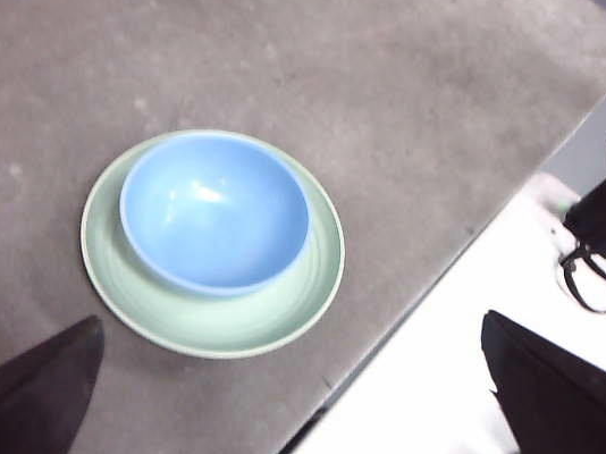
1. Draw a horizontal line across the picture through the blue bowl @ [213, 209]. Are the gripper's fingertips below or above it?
In the picture, the gripper's fingertips are below the blue bowl @ [213, 209].
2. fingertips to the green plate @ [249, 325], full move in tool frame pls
Move 3.5 centimetres to the left, 14.6 centimetres down and 22.0 centimetres forward.
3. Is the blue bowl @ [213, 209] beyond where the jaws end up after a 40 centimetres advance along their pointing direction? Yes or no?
No.
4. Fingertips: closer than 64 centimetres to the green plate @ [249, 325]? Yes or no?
Yes.
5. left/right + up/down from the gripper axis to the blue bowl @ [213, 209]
To line the gripper up with the blue bowl @ [213, 209] in its own frame, it should move 6.9 centimetres to the left and 8.5 centimetres down.
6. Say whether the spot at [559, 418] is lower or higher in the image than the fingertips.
The spot at [559, 418] is lower in the image.
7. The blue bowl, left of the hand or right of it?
Left, as far as I can tell.
